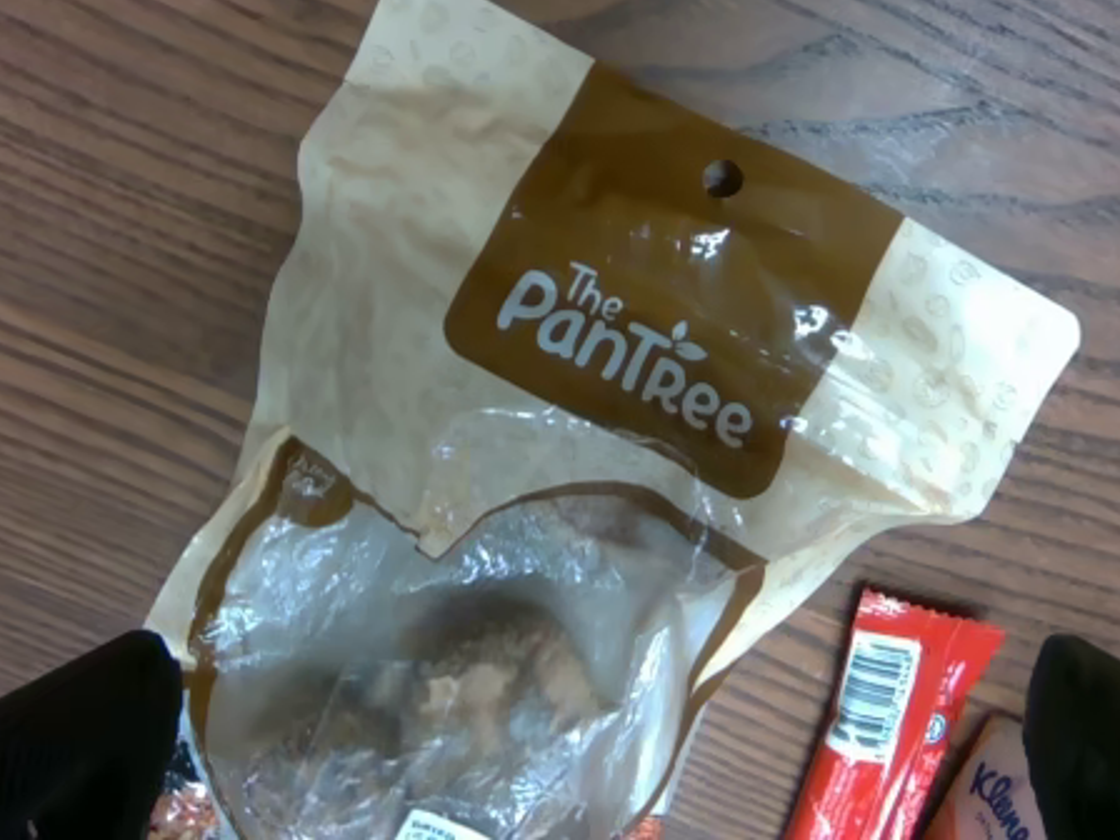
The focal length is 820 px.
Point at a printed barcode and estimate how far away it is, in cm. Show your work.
Location: (881, 663)
Edge pixels: (840, 687), (905, 704)
Span in the image = sqrt((905 - 840)**2 + (704 - 687)**2) = 67 px
Real span ~ 1.5 cm
Depth = focal length * real span / span in the image = 820 * 1.5 / 67 = 18.4 cm
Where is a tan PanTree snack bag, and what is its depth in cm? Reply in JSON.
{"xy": [643, 373], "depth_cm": 15.4}
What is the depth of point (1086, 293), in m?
0.172
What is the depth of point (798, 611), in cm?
19.7
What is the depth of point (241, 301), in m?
0.182
